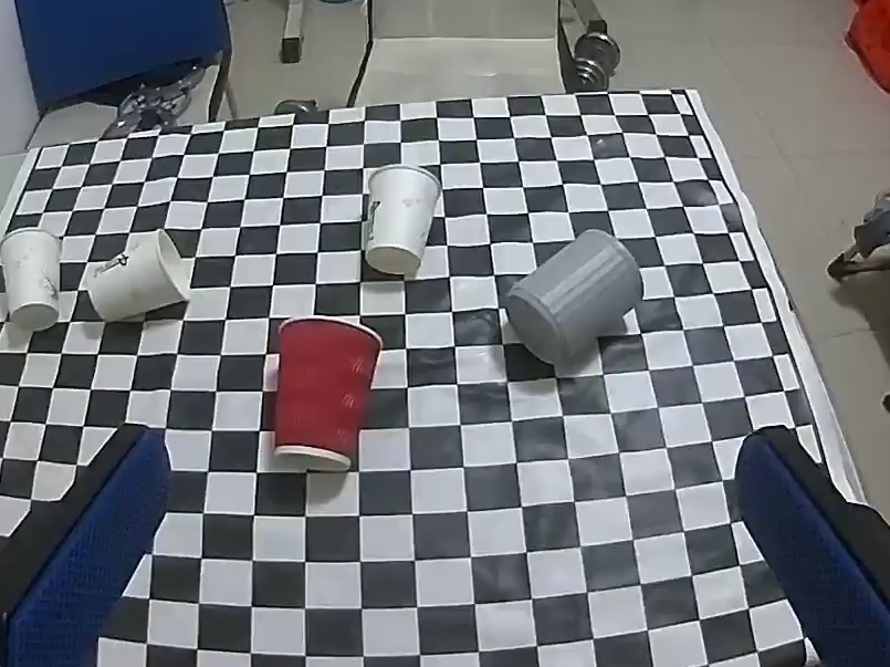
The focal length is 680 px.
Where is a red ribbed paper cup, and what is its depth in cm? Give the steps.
Pixel: (324, 355)
Endpoints: (321, 471), (332, 317)
Size in the image = sqrt((332 - 321)**2 + (471 - 317)**2) = 154 px
Real size ~ 12.7 cm
Distance from the camera = focal length * real size / size in the image = 680 * 12.7 / 154 = 56.1 cm
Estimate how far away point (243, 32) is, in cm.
229.3
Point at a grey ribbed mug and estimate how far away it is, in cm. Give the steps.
Pixel: (588, 285)
Endpoints: (522, 339), (630, 254)
Size in the image = sqrt((630 - 522)**2 + (339 - 254)**2) = 137 px
Real size ~ 12.5 cm
Distance from the camera = focal length * real size / size in the image = 680 * 12.5 / 137 = 62.0 cm
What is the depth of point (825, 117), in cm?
203.0
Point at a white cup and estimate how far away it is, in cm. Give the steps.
Pixel: (404, 196)
Endpoints: (380, 272), (411, 165)
Size in the image = sqrt((411 - 380)**2 + (272 - 165)**2) = 111 px
Real size ~ 11.2 cm
Distance from the camera = focal length * real size / size in the image = 680 * 11.2 / 111 = 68.6 cm
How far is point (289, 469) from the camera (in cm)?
56.1
